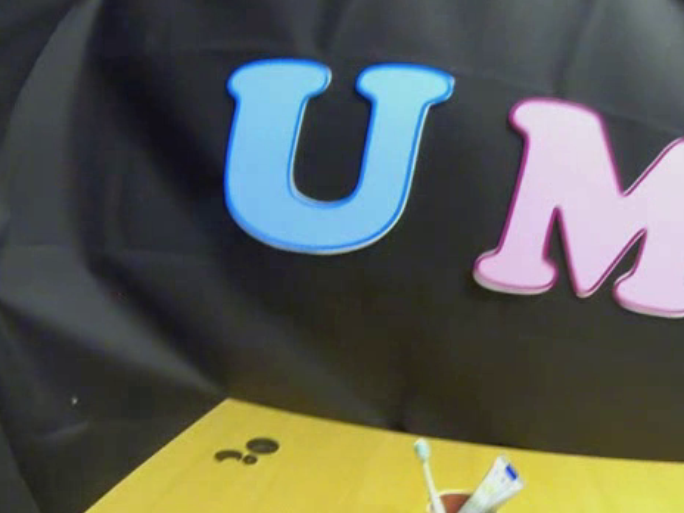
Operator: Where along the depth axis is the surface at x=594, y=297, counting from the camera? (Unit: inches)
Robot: About 23.7 in.
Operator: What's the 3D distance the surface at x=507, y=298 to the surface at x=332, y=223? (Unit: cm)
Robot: About 28.3 cm apart.
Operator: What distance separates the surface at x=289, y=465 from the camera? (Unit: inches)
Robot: 26.4 in from the camera.
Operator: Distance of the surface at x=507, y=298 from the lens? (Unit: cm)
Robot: Approximately 64.4 cm.
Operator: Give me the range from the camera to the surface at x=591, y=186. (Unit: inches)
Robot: I'd say 22.7 in.
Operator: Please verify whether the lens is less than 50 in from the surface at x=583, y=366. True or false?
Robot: true
